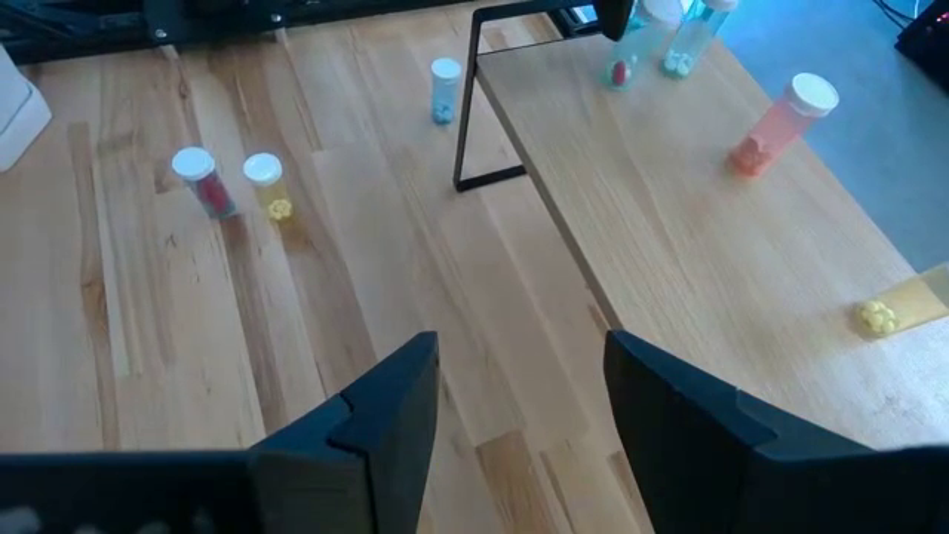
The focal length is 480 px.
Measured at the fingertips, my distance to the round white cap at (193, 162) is thirty-five centimetres.
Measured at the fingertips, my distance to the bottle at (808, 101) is twenty-four centimetres.
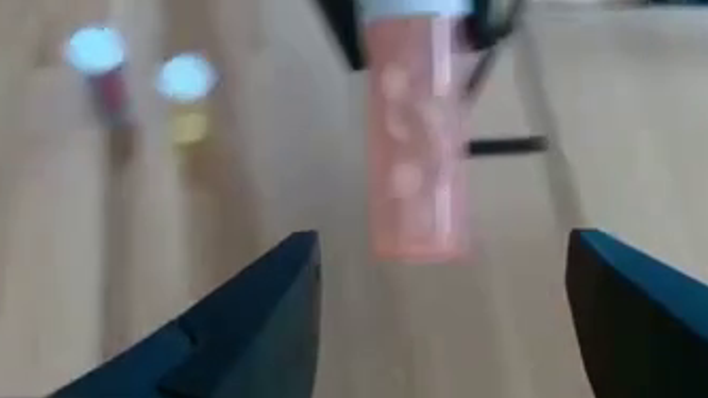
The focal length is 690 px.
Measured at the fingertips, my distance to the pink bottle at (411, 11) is five centimetres.
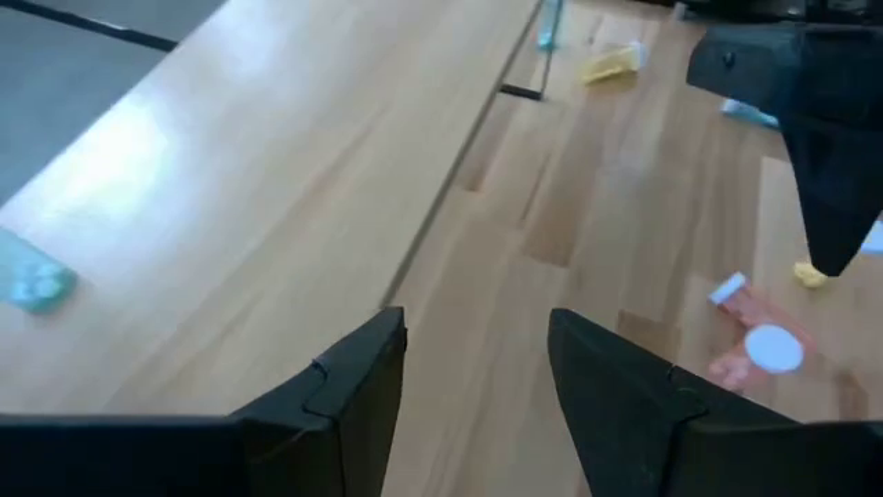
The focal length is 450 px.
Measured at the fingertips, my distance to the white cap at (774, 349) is twenty-three centimetres.
